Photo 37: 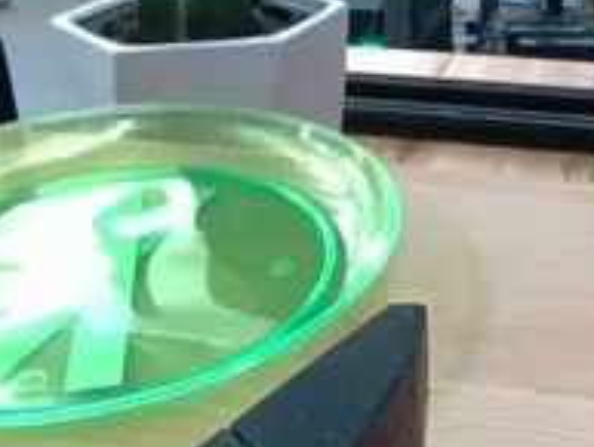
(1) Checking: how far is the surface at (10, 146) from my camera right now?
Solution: I'd say 0.342 metres.
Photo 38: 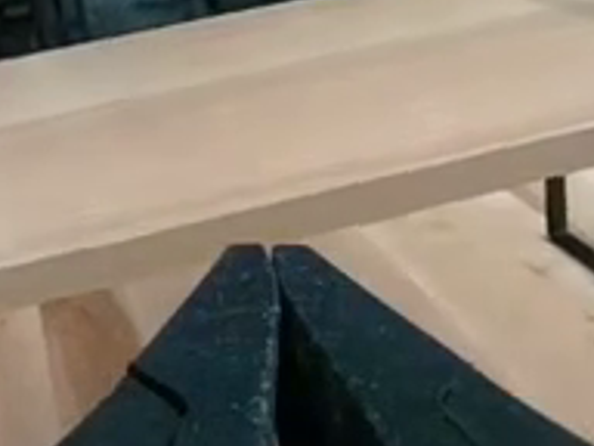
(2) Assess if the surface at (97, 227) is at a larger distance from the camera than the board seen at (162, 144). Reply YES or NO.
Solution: NO
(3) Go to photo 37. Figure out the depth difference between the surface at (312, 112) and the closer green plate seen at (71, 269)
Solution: Depth difference is 0.232 metres.
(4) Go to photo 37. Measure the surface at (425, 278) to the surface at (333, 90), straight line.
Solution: I get 0.278 metres.
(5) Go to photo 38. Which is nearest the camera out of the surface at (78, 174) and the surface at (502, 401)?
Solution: That would be the surface at (502, 401).
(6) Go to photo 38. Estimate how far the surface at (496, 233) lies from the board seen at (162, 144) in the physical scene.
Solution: Just about 0.281 metres.
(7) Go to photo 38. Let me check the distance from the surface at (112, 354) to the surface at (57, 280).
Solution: About 0.230 metres.
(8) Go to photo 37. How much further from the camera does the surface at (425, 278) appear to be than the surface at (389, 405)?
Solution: Something like 0.195 metres.
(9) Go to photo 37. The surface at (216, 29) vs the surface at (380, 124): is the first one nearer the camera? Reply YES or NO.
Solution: YES
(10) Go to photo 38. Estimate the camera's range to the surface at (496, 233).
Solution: The surface at (496, 233) sits about 0.534 metres away.
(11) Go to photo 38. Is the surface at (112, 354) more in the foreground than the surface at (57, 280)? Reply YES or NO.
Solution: NO
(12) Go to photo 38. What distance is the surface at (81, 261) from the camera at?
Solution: 0.241 metres.
